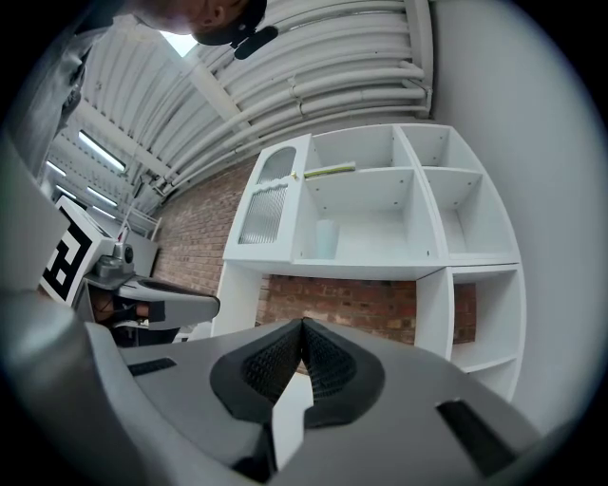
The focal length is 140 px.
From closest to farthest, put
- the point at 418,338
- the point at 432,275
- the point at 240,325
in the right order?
the point at 432,275
the point at 418,338
the point at 240,325

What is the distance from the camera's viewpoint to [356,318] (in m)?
0.549

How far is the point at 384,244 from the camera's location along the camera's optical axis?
0.554 meters

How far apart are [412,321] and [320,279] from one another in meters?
0.442

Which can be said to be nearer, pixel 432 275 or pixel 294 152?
pixel 432 275

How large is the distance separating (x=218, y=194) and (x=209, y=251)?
691 mm

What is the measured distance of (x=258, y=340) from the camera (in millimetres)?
72

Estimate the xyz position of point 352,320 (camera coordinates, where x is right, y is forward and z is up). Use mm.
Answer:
(205, 552, -324)

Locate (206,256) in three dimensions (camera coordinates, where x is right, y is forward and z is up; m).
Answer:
(-0.812, 1.057, -0.105)

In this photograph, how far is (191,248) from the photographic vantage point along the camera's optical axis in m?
1.213

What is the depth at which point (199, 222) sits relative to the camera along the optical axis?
1.321 m

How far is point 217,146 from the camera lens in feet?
4.284

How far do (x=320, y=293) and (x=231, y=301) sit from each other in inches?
15.23

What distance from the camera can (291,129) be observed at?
3.591 feet

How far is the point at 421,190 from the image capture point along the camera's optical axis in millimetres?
346

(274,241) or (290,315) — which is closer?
(274,241)

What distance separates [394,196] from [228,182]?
154.6cm

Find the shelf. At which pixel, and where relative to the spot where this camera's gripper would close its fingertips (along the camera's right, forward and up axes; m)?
(375, 233), offset (0.314, 0.477, 0.101)
